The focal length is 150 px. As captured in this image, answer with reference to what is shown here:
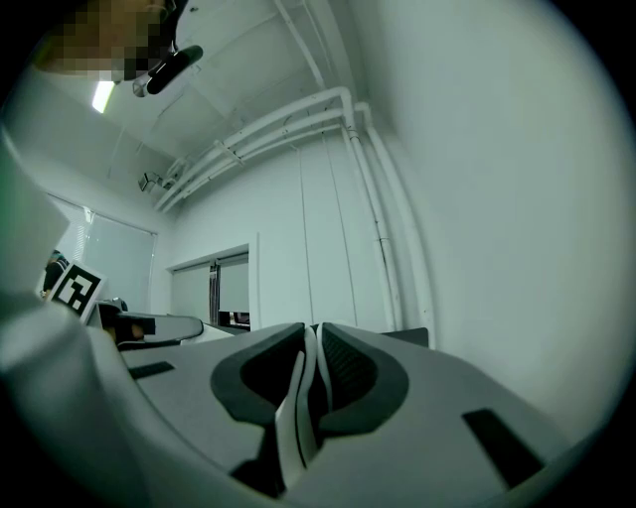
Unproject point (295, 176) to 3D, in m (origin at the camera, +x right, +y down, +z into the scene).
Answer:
(-0.200, -0.716, 1.338)

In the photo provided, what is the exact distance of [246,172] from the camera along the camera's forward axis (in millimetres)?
1648

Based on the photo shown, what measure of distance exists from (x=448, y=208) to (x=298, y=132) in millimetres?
1505

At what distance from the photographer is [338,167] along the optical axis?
119.5 cm

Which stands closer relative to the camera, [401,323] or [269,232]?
[401,323]

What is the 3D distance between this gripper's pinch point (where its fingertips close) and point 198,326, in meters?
0.151

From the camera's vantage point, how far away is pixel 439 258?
0.778m

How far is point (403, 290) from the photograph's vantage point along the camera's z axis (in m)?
0.828

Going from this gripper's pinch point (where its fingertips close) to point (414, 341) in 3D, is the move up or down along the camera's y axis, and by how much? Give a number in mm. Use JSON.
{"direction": "down", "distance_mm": 436}

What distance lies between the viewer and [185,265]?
185.6 centimetres

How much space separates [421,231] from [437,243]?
0.420 feet

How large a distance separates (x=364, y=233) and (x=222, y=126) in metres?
2.438

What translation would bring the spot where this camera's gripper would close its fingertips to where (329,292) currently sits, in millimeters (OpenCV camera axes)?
(95, 230, 893)

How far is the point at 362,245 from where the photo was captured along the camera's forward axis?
3.241ft

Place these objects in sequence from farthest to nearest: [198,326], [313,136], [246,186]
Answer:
[246,186] → [313,136] → [198,326]

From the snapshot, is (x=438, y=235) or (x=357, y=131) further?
(x=357, y=131)

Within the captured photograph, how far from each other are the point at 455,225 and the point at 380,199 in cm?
52.5

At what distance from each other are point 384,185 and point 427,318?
0.947 m

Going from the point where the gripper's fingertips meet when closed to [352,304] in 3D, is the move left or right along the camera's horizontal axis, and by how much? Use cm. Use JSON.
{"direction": "right", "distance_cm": 23.9}

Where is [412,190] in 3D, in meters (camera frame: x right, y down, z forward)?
(0.695, -0.440, 0.931)

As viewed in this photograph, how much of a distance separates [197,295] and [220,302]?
0.505 m

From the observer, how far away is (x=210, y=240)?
160.7cm

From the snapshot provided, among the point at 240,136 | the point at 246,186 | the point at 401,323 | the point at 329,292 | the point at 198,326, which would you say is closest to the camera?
the point at 198,326

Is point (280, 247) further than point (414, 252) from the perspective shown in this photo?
Yes

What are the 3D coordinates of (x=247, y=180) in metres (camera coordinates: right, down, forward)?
(-0.814, -0.842, 1.594)

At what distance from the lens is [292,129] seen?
1199 mm

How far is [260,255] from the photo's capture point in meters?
1.270
